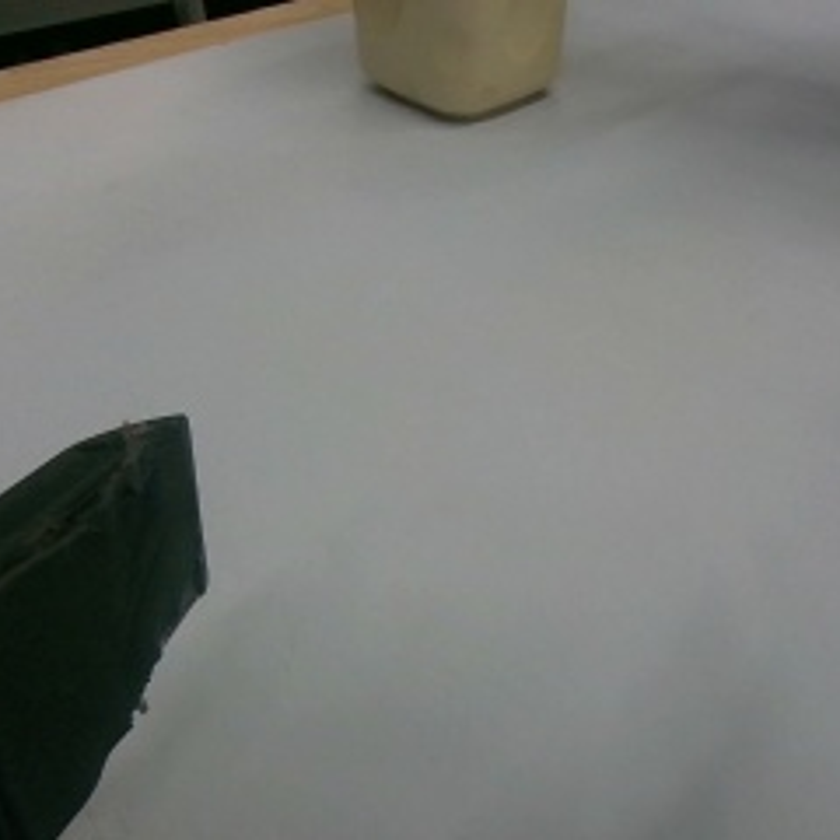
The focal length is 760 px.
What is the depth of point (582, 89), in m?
0.400
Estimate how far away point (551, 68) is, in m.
0.377
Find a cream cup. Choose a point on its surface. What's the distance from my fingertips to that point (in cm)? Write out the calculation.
Where the fingertips would meet: pixel (569, 471), depth: about 11.4 cm
Cream cup: pixel (463, 54), depth: about 33.4 cm
Forward = object depth - fingertip depth = 33.4 - 11.4 = 22.0 cm
Right of the fingertips: about -2.8 cm
Down from the fingertips: about -16.9 cm
Straight-line distance = sqrt(forward^2 + right^2 + down^2) = sqrt(22.0^2 + (-2.8)^2 + (-16.9)^2) = 27.9 cm
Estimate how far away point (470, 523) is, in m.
0.189
